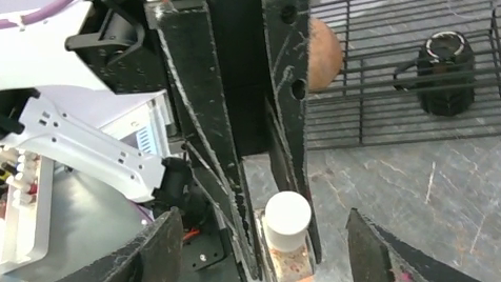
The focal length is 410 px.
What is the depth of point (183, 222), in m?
0.658
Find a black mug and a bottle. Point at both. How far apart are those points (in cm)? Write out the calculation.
Black mug: at (444, 69), depth ≈ 56.0 cm
Bottle: at (286, 246), depth ≈ 16.3 cm
Gap across the image ≈ 28.2 cm
Depth gap = 56.0 - 16.3 = 39.7 cm
Distance = √(gap across the image² + depth gap²) = √(28.2² + 39.7²) = 48.7 cm
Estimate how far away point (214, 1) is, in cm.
17.5
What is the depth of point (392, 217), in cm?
60.3
